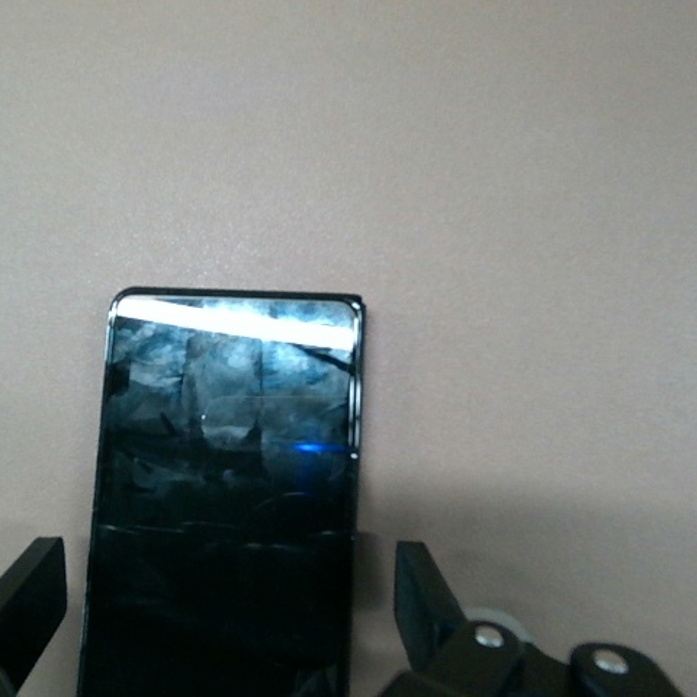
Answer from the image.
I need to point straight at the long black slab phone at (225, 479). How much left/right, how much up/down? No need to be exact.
The lateral and vertical move bringing the gripper in line with the long black slab phone at (225, 479) is 0 inches to the left and 1 inch up.

